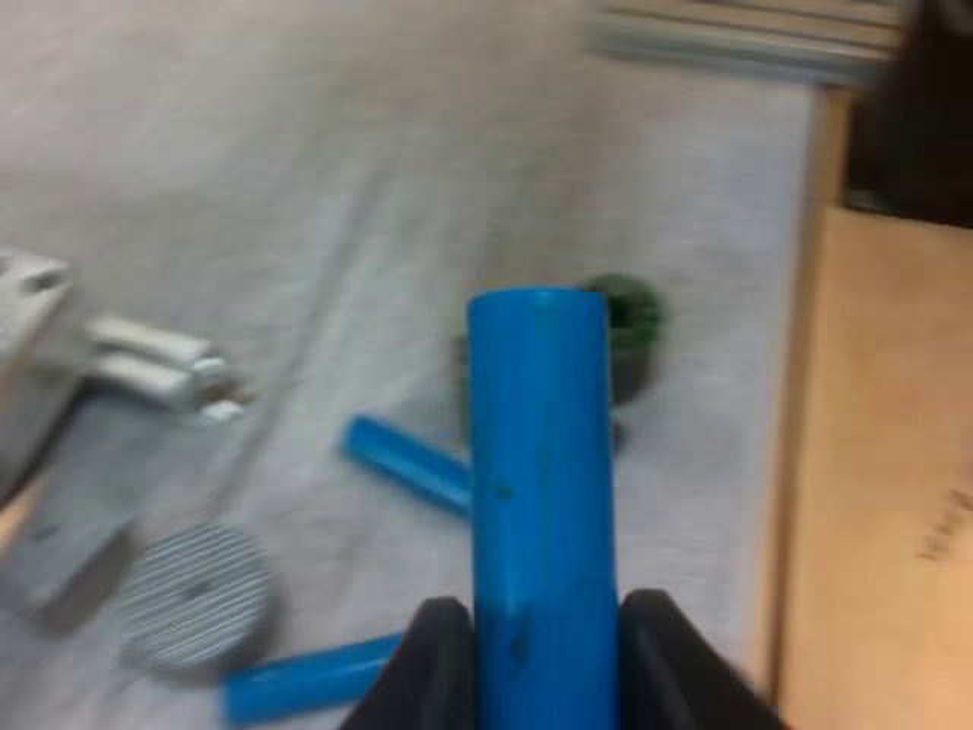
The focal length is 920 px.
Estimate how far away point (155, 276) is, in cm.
42.3
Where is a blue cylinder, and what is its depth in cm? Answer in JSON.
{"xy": [545, 592], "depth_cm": 9.1}
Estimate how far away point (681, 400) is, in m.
0.384
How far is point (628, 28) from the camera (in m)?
0.496
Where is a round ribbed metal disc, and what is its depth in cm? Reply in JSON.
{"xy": [198, 601], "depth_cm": 31.0}
